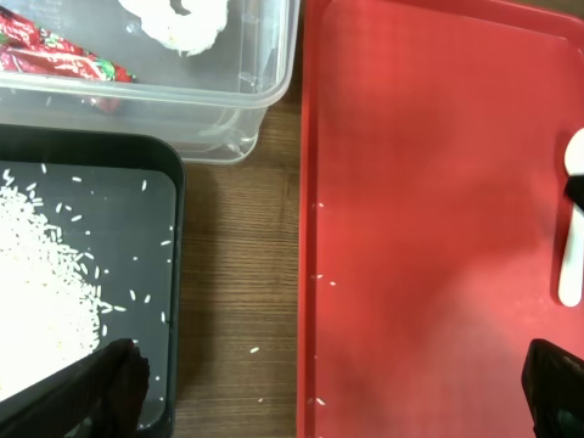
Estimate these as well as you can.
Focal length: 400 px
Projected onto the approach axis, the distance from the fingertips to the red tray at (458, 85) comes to 28.5 cm.
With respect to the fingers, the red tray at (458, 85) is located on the right.
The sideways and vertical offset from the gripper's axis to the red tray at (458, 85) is 10.6 cm right and 2.7 cm up.
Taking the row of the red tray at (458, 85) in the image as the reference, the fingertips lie below it.
